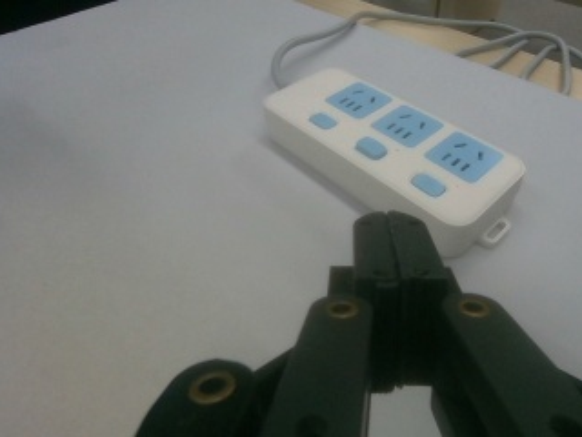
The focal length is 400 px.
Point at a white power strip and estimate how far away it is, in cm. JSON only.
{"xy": [411, 164], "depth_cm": 22.3}
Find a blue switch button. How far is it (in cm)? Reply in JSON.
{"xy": [426, 182], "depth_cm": 21.3}
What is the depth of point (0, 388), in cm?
17.3
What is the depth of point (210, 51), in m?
0.379
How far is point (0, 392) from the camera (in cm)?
17.2
